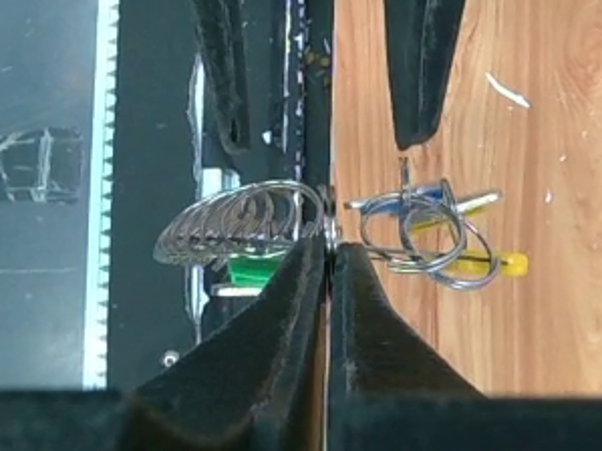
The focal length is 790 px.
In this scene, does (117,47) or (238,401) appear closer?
(238,401)

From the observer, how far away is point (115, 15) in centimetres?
49.4

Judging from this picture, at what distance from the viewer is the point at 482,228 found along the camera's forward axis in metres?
0.484

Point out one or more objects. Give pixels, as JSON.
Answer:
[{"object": "keyring", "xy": [246, 226]}]

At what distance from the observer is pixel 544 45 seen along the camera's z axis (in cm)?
48.1

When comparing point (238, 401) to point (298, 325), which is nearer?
point (238, 401)

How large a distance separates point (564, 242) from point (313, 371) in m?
0.423

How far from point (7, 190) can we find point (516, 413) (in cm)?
50.4

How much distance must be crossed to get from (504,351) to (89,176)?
10.99 inches

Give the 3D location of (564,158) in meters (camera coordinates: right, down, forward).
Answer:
(0.167, -0.043, 0.481)

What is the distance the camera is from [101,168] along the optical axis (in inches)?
19.53

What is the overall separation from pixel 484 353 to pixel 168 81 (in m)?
0.259

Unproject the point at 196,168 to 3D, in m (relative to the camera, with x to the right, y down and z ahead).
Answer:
(-0.064, -0.036, 0.491)

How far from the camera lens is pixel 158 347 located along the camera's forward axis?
49.6 cm

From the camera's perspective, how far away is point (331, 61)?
491 millimetres

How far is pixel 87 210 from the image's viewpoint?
49.7 centimetres

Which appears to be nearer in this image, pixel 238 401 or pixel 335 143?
pixel 238 401

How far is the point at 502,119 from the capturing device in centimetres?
48.3
